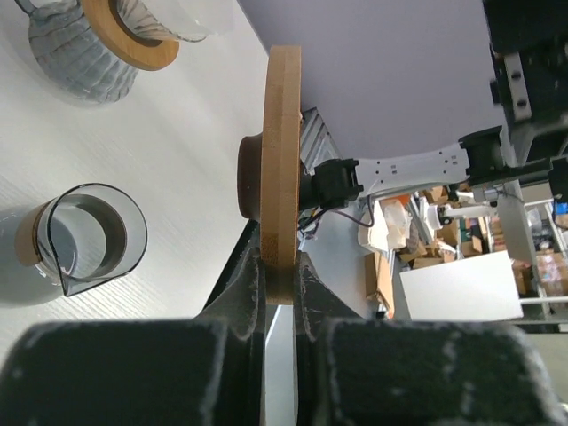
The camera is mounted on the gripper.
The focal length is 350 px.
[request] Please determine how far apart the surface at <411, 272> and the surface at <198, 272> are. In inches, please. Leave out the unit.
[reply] 136.5
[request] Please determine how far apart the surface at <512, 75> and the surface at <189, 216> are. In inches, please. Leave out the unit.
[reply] 15.5
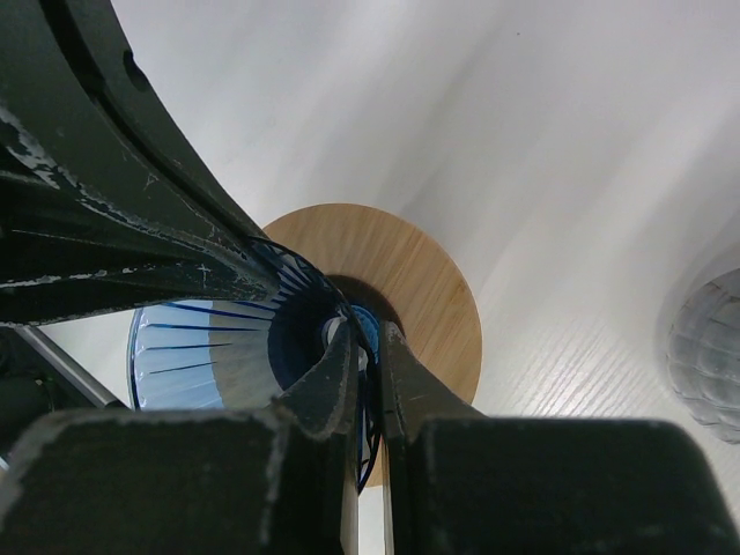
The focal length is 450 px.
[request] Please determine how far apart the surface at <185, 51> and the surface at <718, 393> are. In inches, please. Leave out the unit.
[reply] 17.1
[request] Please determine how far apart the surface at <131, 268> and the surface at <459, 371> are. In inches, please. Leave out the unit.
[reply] 4.7
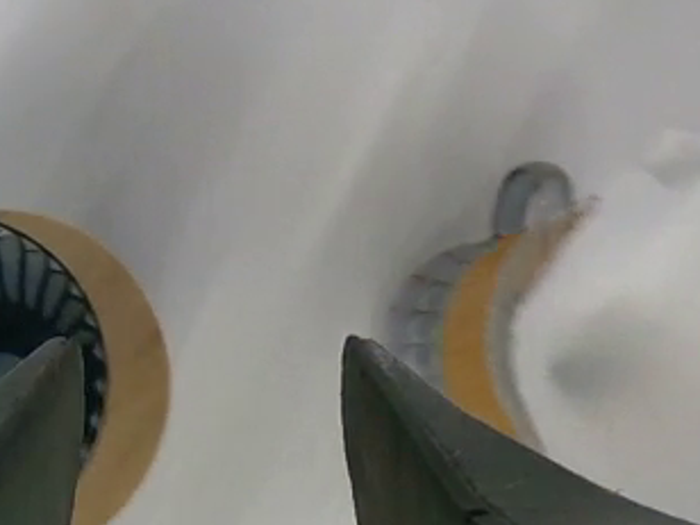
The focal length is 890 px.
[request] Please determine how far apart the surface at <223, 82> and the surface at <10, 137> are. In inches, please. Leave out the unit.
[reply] 4.4
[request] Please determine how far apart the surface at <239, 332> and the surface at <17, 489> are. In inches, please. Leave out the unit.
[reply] 13.2
